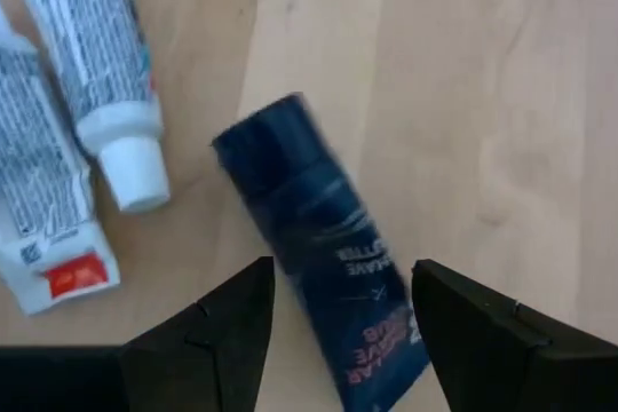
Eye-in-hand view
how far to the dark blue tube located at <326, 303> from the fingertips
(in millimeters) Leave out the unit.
12
